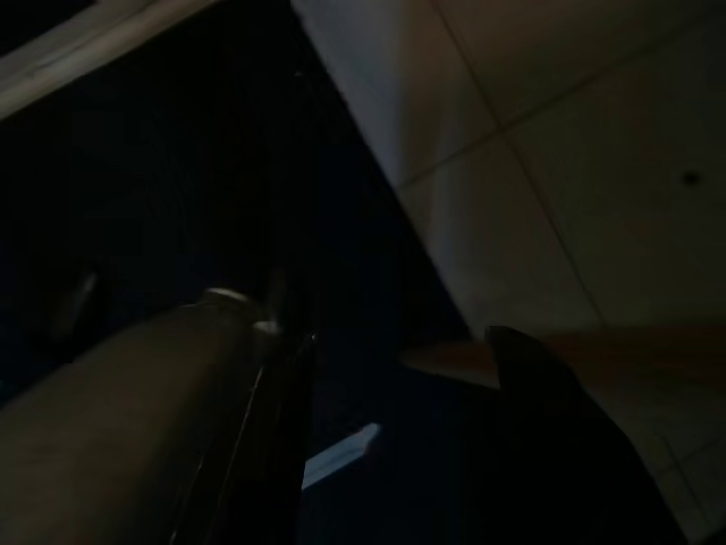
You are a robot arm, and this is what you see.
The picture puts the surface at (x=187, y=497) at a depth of 6 centimeters.
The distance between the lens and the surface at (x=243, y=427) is 7 centimeters.
